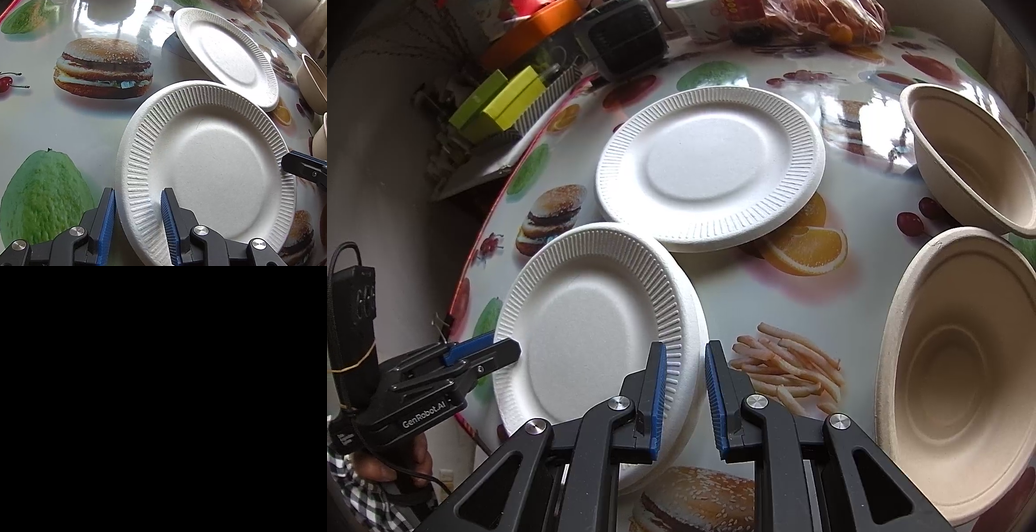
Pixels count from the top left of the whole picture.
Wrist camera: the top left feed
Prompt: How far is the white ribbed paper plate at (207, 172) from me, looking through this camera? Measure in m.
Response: Approx. 0.149 meters

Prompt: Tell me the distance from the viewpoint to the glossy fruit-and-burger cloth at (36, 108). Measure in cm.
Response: Approx. 13.2 centimeters

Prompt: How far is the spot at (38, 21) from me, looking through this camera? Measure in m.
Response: Approx. 0.172 meters

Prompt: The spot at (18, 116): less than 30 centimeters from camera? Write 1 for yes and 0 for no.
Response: 1

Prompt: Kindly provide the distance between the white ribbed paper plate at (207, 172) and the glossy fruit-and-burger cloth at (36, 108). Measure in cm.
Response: Approx. 14.7 centimeters

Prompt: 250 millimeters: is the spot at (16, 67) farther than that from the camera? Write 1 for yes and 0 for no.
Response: 0

